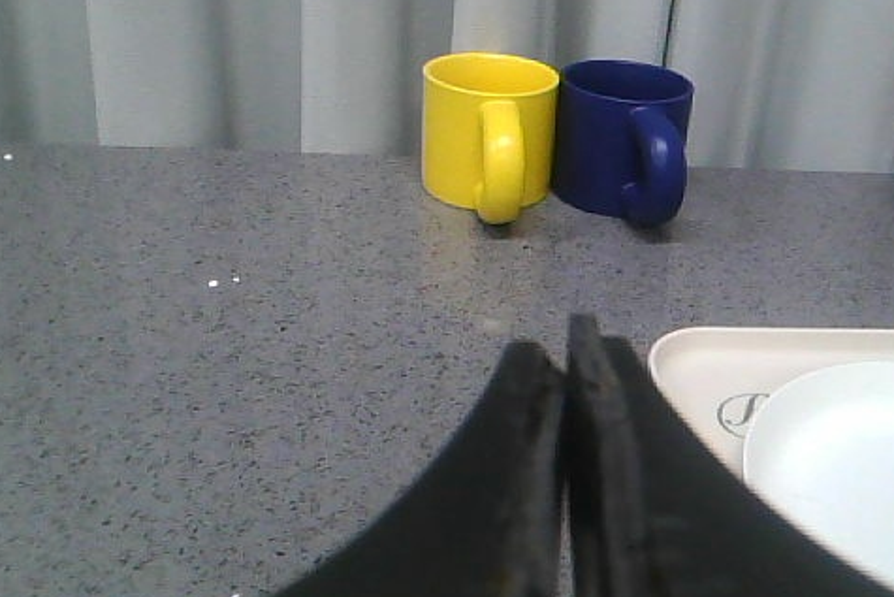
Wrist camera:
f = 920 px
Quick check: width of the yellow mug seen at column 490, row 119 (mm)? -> 85 mm
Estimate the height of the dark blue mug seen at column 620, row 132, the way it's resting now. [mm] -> 80 mm
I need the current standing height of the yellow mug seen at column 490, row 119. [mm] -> 80 mm
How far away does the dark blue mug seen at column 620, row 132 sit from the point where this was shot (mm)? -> 578 mm
